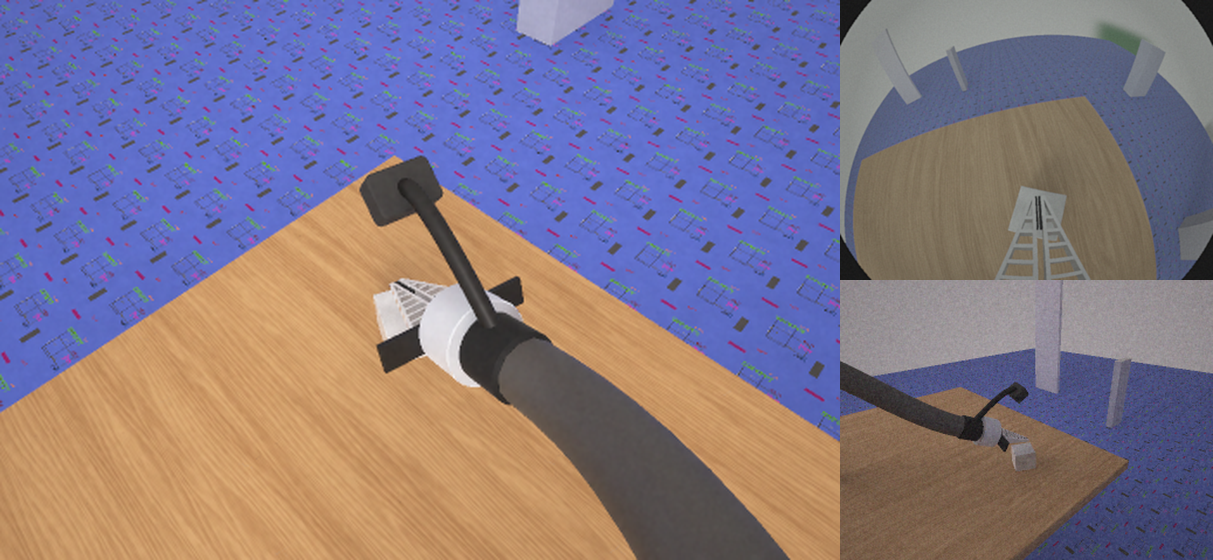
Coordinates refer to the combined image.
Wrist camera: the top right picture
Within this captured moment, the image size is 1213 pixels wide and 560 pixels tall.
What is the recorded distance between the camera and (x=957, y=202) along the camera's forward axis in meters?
0.18

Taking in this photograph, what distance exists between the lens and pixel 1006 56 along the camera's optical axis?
2.15 meters

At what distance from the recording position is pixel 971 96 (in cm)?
146.3

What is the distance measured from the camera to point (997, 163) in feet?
0.72

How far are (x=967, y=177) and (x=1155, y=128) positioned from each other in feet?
6.11

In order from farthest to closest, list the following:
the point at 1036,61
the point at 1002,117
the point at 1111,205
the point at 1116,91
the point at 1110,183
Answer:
the point at 1036,61, the point at 1116,91, the point at 1002,117, the point at 1110,183, the point at 1111,205

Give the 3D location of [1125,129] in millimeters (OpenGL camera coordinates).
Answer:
(996, 107, -1043)

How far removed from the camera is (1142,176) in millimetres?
769

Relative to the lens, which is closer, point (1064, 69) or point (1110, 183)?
point (1110, 183)

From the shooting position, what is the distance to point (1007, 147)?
9.24 inches

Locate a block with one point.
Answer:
[1022,203]

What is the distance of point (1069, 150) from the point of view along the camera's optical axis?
0.730 ft

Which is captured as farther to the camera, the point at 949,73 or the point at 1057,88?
the point at 949,73

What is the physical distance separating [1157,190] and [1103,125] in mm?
1190

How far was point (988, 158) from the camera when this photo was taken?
22.5 centimetres

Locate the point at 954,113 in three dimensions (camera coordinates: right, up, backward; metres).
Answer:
(-0.823, 0.297, -1.312)

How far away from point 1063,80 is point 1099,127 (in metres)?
1.51

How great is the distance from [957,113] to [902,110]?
5.262 ft
